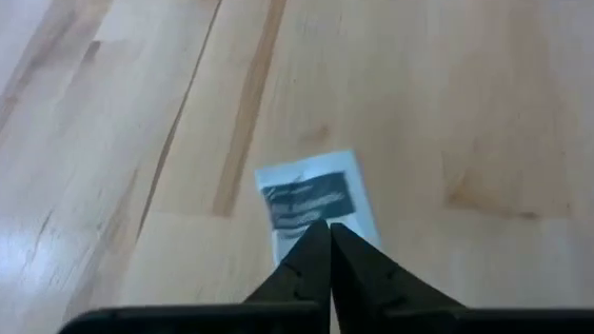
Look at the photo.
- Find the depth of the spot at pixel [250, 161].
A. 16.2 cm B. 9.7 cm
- A
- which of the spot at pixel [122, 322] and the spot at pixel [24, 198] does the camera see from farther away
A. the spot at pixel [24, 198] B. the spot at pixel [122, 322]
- A
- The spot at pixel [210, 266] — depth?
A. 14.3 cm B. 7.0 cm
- A
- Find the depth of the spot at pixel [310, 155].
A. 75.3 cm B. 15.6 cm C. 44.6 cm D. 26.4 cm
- B
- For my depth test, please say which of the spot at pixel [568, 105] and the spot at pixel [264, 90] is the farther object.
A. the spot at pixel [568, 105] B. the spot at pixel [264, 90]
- B
